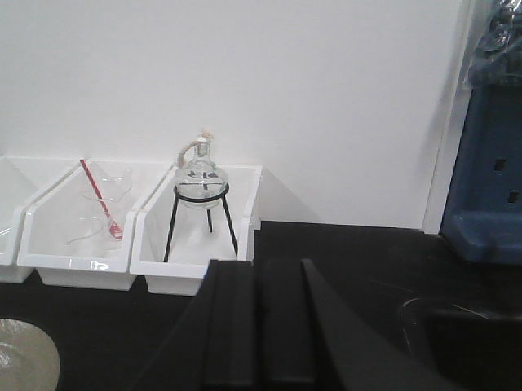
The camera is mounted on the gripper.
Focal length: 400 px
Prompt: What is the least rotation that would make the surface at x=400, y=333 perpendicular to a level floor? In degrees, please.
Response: 90 degrees.

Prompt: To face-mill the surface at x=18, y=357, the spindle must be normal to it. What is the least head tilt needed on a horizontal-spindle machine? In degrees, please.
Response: 55 degrees.

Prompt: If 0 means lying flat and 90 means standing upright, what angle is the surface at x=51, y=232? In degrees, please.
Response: 76 degrees.

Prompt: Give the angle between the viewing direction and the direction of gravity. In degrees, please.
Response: 61 degrees.

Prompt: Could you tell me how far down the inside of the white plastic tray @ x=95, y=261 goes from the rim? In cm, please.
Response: 10.9 cm.

